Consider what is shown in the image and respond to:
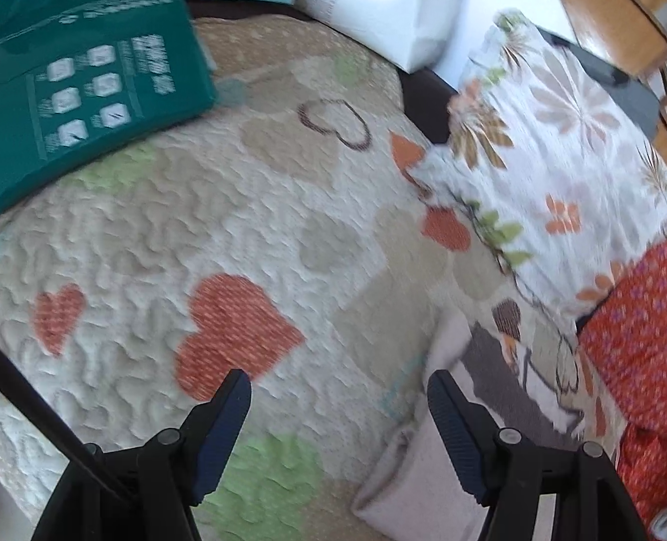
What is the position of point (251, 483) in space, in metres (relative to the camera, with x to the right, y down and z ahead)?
(-0.052, 0.132, 0.153)

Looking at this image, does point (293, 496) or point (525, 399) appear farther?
point (525, 399)

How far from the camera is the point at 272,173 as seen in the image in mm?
284

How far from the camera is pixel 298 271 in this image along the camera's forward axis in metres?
0.252

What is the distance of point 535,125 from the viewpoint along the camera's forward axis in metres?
0.364

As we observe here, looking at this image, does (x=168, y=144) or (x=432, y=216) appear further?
(x=432, y=216)

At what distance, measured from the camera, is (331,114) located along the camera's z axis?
0.385 m

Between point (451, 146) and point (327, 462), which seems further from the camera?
point (451, 146)

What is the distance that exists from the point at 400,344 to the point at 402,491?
135 millimetres

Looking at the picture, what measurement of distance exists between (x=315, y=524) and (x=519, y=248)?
44.5cm

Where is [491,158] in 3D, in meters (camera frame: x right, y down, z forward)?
(0.232, -0.170, 0.393)

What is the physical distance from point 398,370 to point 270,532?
0.573 ft

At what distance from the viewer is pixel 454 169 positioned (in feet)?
1.349

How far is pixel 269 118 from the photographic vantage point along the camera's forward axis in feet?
1.048

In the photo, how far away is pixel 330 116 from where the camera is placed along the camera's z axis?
38.1 cm

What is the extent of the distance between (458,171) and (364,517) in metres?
0.438

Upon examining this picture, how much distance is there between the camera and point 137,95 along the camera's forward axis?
0.196 metres

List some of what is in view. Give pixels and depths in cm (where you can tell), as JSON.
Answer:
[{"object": "heart quilt", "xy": [154, 258], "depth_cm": 19.1}, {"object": "green box", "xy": [59, 98]}, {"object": "flowery pillow", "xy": [560, 158], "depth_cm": 35.6}, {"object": "red dotted cloth", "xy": [655, 338]}]
